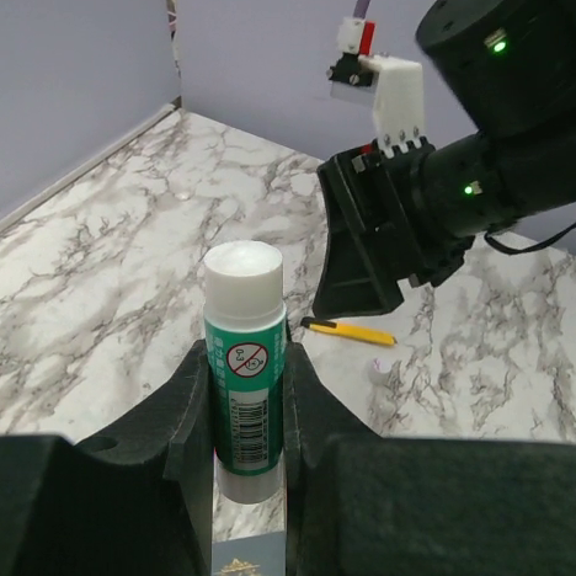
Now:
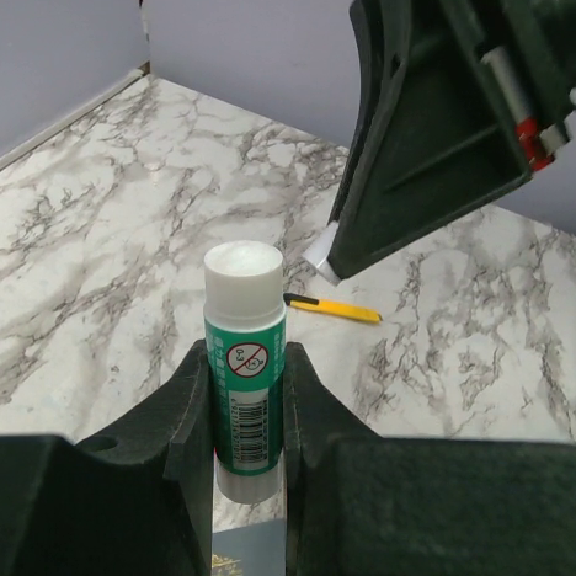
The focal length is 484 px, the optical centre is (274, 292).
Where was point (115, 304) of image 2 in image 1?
[147, 326]
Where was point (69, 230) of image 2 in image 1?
[106, 256]
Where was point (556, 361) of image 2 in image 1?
[567, 384]
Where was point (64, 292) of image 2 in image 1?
[102, 314]
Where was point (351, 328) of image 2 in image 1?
[366, 350]
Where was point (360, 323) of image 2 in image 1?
[375, 345]
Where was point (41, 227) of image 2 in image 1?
[81, 253]
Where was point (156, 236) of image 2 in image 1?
[186, 262]
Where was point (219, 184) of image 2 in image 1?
[244, 212]
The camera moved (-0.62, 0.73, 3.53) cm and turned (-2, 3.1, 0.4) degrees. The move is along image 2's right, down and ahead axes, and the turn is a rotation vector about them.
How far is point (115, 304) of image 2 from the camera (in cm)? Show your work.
Match in image 1: (147, 326)
Lens distortion: small
Corrected for the turn = (147, 326) rotated by (2, -3.1, -0.4) degrees = (119, 310)
Shift in y = 310 - 304 = 6 px, too small to triangulate
Estimated depth: about 48.2 cm
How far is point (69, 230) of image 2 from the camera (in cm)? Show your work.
Match in image 1: (106, 256)
Lens distortion: small
Corrected for the turn = (106, 256) rotated by (2, -3.1, -0.4) degrees = (75, 239)
Shift in y = 239 - 230 = 9 px, too small to triangulate
Estimated depth: about 53.8 cm
